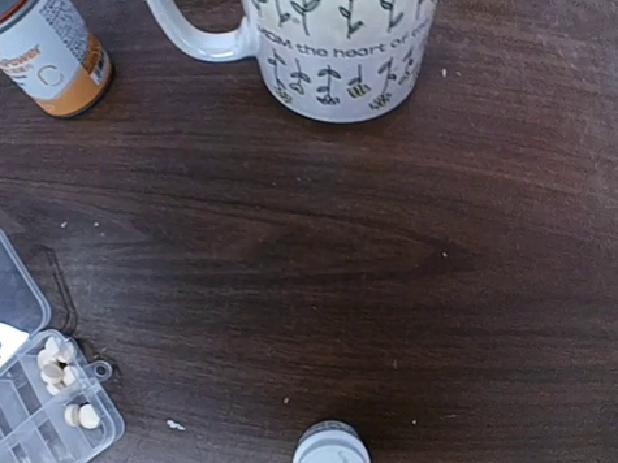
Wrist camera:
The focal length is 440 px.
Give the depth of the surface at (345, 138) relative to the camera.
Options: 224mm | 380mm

224mm

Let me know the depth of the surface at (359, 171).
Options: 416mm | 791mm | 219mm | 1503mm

219mm

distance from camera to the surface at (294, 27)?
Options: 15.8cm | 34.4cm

15.8cm

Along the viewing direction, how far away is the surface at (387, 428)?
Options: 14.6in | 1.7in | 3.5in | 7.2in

7.2in

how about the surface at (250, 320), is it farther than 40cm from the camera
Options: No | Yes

No

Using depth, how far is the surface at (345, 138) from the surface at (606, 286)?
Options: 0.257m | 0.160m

0.160m

